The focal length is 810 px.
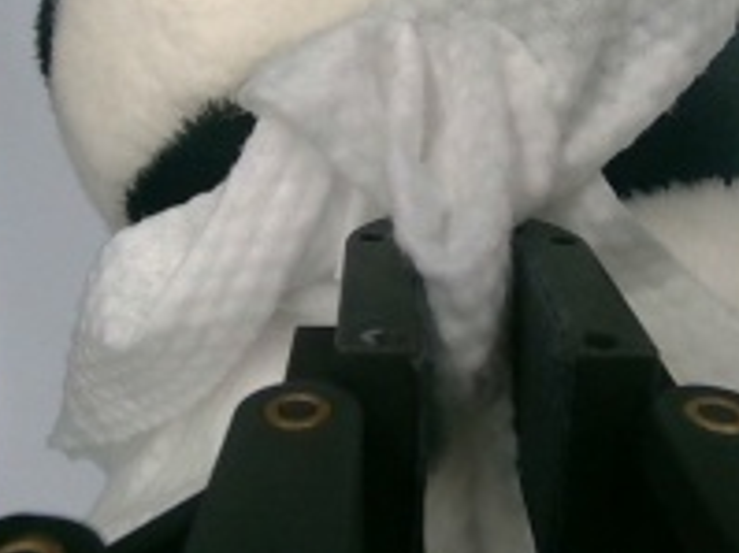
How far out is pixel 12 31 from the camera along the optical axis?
25.8 centimetres

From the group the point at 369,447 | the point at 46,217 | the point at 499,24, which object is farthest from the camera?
the point at 46,217

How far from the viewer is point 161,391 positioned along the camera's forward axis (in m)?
0.10

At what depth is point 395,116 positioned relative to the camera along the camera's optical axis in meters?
0.09

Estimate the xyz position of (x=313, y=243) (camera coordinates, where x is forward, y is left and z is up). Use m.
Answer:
(0.102, 0.007, 0.004)

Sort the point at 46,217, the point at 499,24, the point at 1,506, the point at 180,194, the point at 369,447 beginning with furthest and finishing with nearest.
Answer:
the point at 46,217, the point at 1,506, the point at 180,194, the point at 499,24, the point at 369,447

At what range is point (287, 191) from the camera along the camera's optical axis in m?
0.10

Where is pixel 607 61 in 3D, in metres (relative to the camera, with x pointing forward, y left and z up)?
(0.096, -0.029, 0.026)

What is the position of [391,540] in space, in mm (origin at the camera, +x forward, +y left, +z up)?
(78, -2, -25)

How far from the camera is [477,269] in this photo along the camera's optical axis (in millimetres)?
91

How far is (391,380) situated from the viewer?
0.242ft

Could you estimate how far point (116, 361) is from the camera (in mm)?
98

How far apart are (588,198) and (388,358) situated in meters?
0.05

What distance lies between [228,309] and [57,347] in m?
0.15

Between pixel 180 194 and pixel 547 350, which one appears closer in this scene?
pixel 547 350

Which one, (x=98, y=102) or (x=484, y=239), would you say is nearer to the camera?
(x=484, y=239)

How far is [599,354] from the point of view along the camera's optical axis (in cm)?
7.0

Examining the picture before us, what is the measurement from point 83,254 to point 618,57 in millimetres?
180

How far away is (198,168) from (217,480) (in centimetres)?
7.4

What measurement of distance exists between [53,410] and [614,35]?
0.18 metres

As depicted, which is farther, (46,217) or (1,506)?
(46,217)

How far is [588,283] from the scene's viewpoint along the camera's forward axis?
0.08 meters

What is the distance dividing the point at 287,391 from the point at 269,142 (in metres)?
0.04
